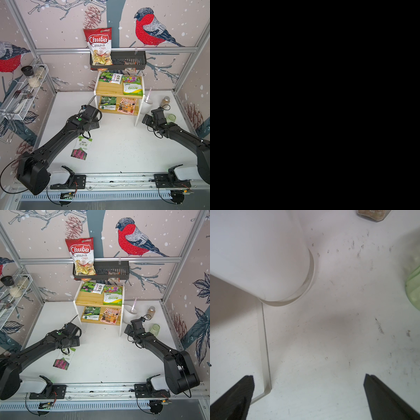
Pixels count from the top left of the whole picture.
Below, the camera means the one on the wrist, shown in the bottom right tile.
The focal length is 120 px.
The actual distance between the spot at pixel <395, 401> and the white cup near <248, 256> is close to 0.131 m.
The white cup near <248, 256> appears at a camera distance of 0.088 m.
The spot at pixel <297, 334> lies at a distance from the spot at pixel <363, 372> of about 0.107 m.
The image puts the spot at pixel <246, 363> at a depth of 0.201 m.
Going straight from the spot at pixel <246, 363> to the spot at pixel <296, 376> covers 0.094 m.
The camera's distance to the spot at pixel <363, 372> comes out to 0.160 m.
